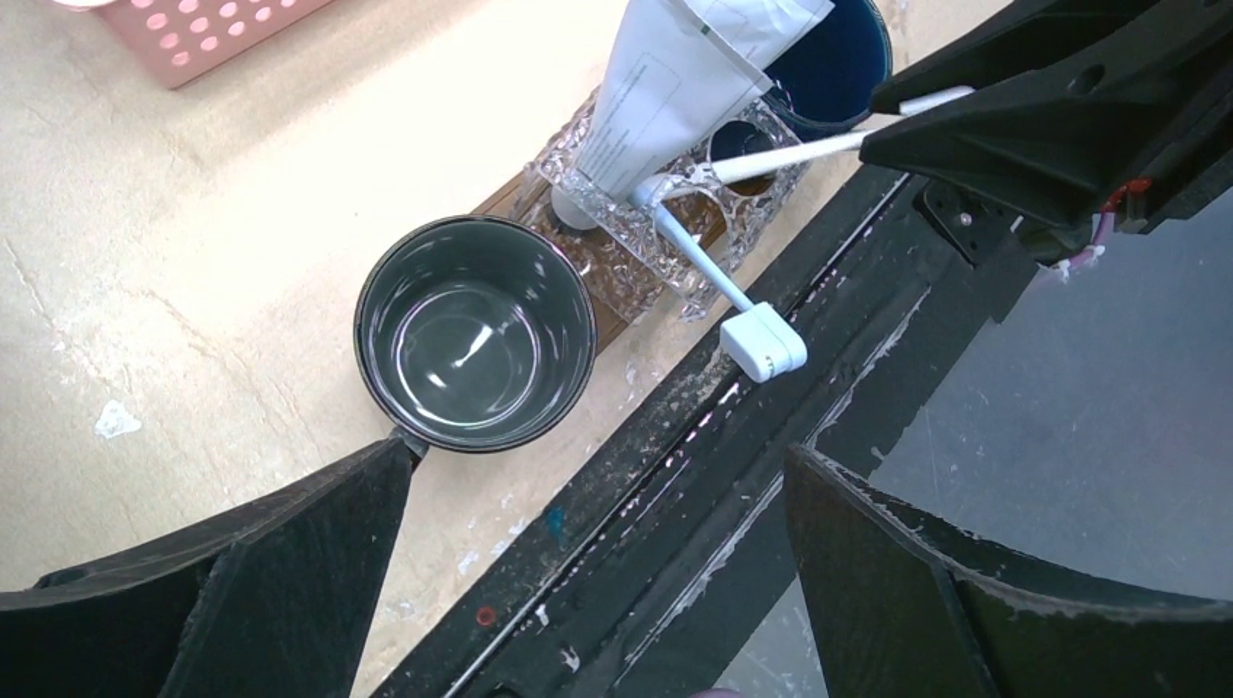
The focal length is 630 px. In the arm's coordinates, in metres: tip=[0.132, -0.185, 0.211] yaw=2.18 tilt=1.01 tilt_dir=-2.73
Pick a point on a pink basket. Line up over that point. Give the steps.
Pink basket: pixel (182, 35)
Where the gripper would land: (532, 449)
Gap right in the image ≈ -0.153 m
Gap up in the image ≈ 0.183 m
Image right, in the arm's axes = (cos(yaw), sin(yaw)) = (cos(2.18), sin(2.18)) = (-0.572, 0.820)
Image up, in the arm's axes = (-sin(yaw), cos(yaw)) = (-0.820, -0.572)
Move = gap right * image right + gap up * image up = -0.153 * (-0.572, 0.820) + 0.183 * (-0.820, -0.572) = (-0.063, -0.230) m
Target = tip + move = (0.132, -0.185) + (-0.063, -0.230) = (0.069, -0.415) m
Distance to move = sqrt((-0.063)^2 + (-0.230)^2) = 0.238 m
Already lined up (within 0.02 m)? 0.238 >= 0.02, so no
